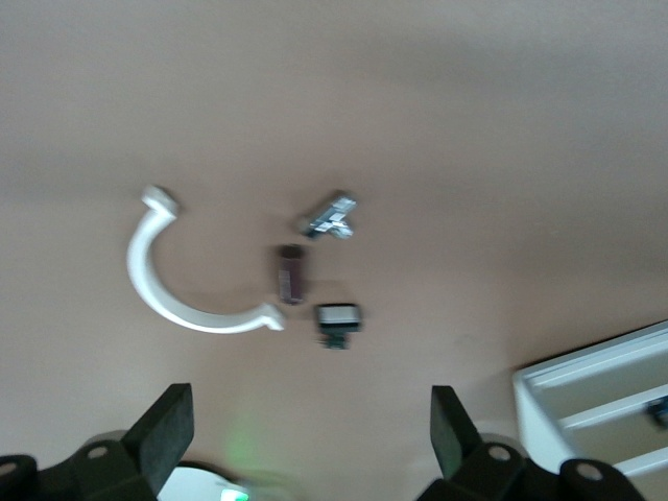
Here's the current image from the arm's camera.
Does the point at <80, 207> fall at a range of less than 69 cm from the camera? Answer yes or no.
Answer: yes
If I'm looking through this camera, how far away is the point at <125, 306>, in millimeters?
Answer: 445 mm
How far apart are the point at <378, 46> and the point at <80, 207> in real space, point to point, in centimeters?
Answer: 31.1 cm
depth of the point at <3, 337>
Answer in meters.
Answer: 0.447 m
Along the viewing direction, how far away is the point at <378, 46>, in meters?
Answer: 0.342 m
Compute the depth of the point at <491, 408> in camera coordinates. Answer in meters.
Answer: 0.622 m
